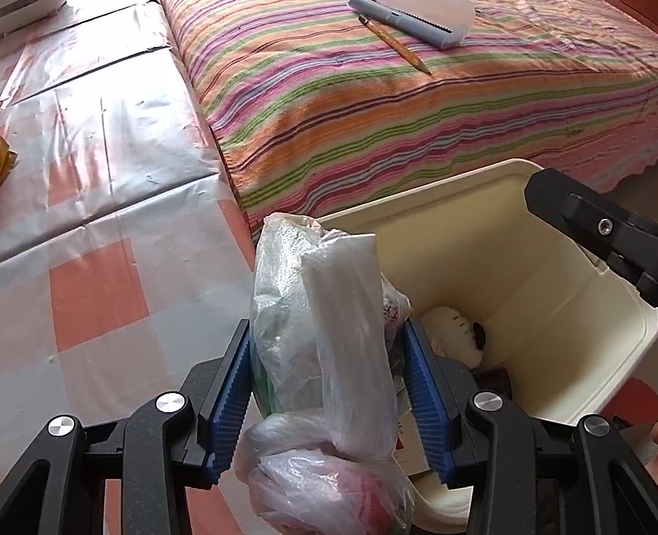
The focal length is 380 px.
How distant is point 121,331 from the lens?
6.51 inches

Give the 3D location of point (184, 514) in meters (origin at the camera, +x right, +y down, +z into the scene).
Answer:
(-0.026, 0.045, 0.054)

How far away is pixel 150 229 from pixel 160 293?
0.045m

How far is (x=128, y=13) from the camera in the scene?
1.397 ft

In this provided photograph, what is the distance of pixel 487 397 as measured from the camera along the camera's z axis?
79 millimetres

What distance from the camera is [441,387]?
85 mm

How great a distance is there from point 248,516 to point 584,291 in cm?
26.5

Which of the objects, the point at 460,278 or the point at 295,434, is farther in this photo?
the point at 460,278

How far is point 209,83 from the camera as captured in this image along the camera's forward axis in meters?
0.348

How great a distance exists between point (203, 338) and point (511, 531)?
5.95 inches

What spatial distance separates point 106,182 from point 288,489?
0.229 metres

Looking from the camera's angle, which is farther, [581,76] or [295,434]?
[581,76]

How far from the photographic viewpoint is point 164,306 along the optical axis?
0.175 metres

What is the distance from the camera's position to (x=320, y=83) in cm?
29.4

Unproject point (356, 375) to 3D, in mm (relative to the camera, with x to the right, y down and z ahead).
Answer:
(7, 28, 95)

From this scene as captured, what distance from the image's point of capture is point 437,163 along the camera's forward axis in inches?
14.66

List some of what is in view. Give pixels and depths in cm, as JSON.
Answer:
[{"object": "grey-blue case", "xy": [408, 18], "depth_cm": 36.2}, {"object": "table", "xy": [91, 276], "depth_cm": 18.0}, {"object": "pencil", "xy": [395, 45], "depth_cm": 34.6}]

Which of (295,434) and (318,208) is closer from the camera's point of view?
(295,434)
